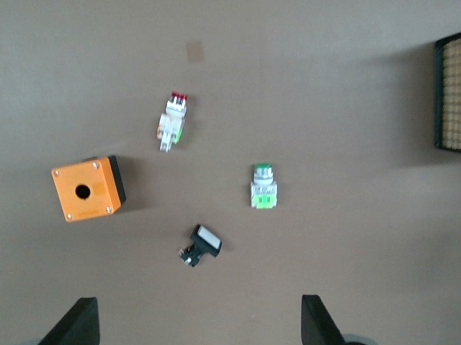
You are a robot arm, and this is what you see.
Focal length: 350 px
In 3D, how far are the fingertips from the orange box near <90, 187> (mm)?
About 356 mm
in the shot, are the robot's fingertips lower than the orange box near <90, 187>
Yes
